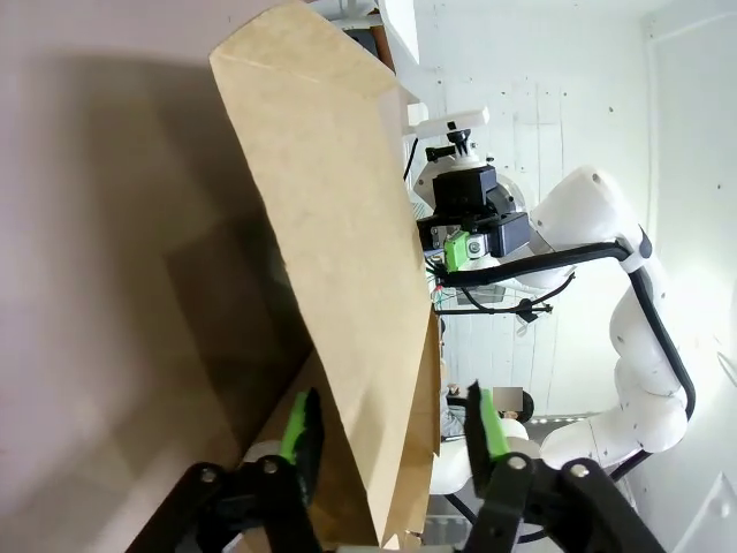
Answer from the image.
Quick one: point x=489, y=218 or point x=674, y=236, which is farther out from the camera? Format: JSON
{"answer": "point x=674, y=236"}
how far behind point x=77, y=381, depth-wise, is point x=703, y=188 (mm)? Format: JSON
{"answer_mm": 2004}
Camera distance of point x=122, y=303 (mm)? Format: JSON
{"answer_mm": 135}
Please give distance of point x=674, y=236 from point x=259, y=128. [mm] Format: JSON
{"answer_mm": 3443}
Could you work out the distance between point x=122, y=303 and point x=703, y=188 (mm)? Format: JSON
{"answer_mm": 3131}
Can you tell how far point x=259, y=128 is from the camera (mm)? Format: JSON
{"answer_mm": 104}
